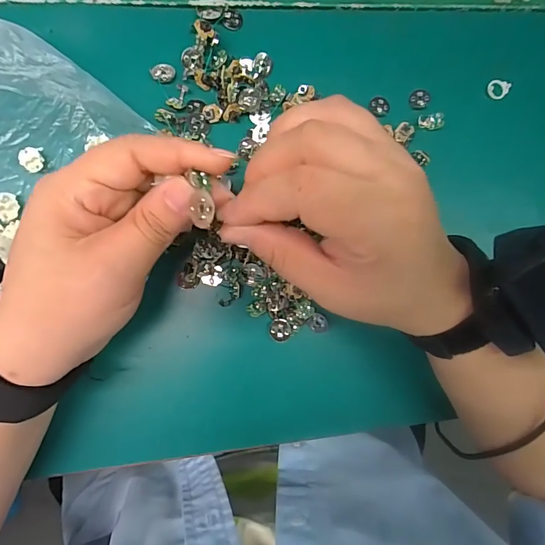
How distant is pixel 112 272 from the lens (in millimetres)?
161

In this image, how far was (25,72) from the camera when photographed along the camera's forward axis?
19.9 cm

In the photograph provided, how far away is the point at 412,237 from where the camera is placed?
0.148 m

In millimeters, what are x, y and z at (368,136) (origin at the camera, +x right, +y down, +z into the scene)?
(37, -53, 154)

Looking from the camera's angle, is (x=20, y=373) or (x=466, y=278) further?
(x=466, y=278)

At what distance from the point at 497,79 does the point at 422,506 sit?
0.315 meters

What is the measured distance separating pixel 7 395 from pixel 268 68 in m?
0.252

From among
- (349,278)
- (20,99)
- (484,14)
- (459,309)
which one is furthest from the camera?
(484,14)

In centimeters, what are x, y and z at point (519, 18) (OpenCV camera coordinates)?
(19.2, -19.8, 30.6)

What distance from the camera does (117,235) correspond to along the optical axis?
0.542ft

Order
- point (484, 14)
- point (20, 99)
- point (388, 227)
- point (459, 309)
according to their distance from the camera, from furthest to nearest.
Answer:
1. point (484, 14)
2. point (20, 99)
3. point (459, 309)
4. point (388, 227)

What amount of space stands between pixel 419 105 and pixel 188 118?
0.168 meters

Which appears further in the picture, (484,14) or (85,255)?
(484,14)

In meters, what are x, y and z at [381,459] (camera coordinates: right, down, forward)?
(0.088, 0.150, 0.315)

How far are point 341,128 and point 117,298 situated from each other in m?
0.114

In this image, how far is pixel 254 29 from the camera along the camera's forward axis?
28.0 cm

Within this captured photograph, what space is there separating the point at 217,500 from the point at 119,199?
201 millimetres

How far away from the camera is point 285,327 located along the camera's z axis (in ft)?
0.868

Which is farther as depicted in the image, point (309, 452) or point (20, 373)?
point (309, 452)

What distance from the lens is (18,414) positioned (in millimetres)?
181

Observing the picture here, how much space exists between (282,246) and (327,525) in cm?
17.5

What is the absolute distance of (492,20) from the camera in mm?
305

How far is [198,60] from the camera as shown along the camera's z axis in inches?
10.57
